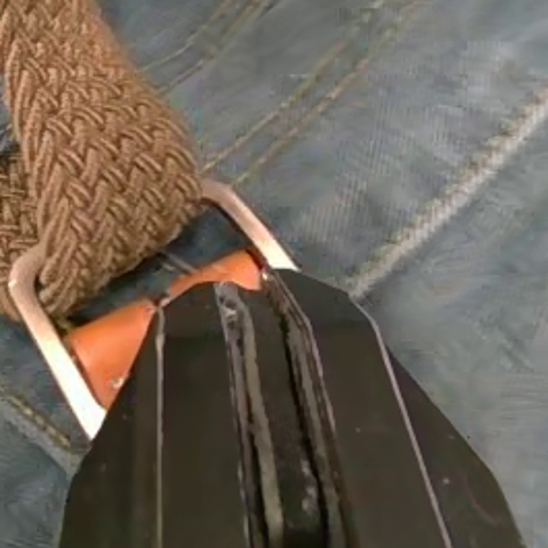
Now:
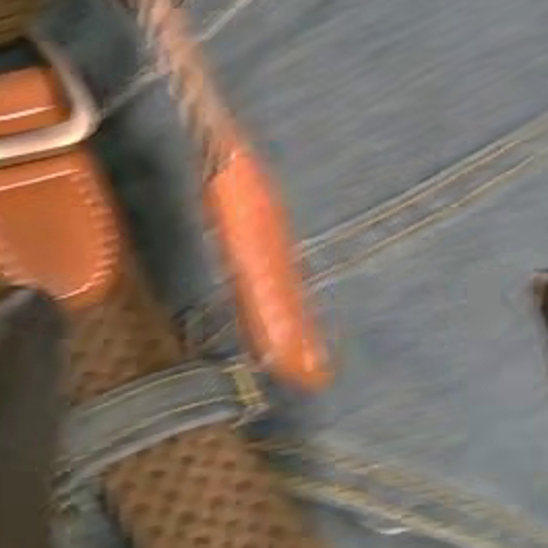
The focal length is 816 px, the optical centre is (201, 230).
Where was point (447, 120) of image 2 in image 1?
out of view
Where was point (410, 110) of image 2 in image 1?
out of view
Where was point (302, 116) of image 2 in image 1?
out of view
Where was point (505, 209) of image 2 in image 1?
out of view
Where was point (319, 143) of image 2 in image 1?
out of view
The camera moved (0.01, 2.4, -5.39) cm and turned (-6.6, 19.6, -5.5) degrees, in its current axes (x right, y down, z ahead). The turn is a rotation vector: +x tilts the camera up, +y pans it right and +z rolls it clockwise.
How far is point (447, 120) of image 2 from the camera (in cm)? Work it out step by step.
In image 1: out of view, so can't triangulate
Estimated depth ~ 21.6 cm
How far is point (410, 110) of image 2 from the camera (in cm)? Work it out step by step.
In image 1: out of view, so can't triangulate
Estimated depth ~ 21.6 cm
